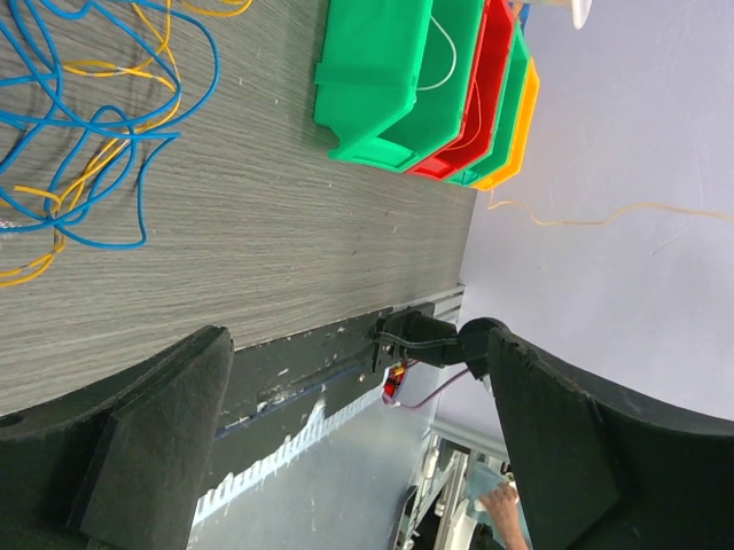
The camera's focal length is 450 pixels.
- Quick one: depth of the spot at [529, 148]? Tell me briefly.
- 83.1 centimetres.
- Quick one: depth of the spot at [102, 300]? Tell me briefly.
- 21.7 centimetres.
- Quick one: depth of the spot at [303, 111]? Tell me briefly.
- 31.9 centimetres.
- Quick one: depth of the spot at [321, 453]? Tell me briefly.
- 47.7 centimetres.
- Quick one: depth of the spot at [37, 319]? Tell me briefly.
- 19.1 centimetres.
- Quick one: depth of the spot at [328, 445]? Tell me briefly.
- 49.0 centimetres.
